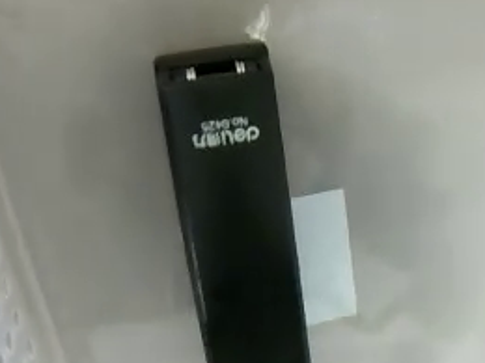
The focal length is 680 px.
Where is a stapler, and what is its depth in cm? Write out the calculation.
Location: (237, 261)
Endpoints: (188, 263), (295, 247)
Size in pixels = sqrt((295 - 188)^2 + (263 - 247)^2) = 108 px
Actual size: about 3.1 cm
Distance from the camera = focal length * actual size / size in pixels = 680 * 3.1 / 108 = 19.5 cm
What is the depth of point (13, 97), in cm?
18.6
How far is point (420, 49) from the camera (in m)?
0.214
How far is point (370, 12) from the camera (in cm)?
20.5
